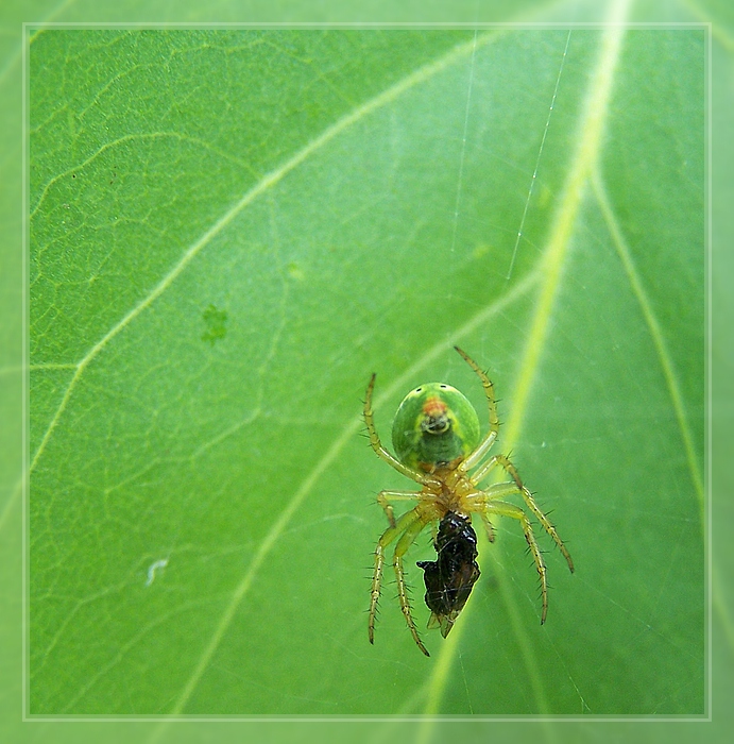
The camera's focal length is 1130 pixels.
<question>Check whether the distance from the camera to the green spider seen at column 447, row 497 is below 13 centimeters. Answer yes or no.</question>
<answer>Yes.</answer>
